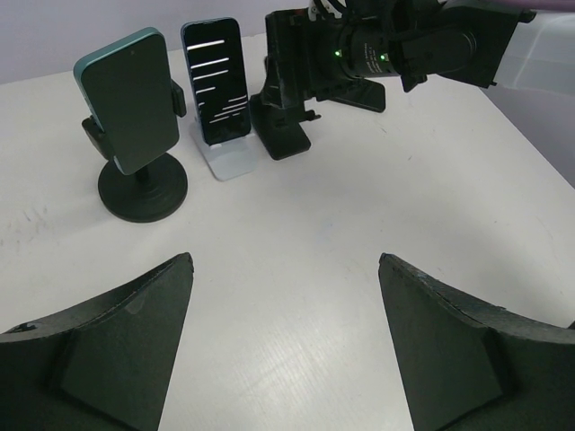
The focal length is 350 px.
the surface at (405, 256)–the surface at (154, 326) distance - 45.8 centimeters
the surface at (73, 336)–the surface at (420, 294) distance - 8.8 centimeters
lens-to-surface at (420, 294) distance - 10.2 centimeters
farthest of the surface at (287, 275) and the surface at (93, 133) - The surface at (287, 275)
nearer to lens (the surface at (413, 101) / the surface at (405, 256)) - The surface at (405, 256)
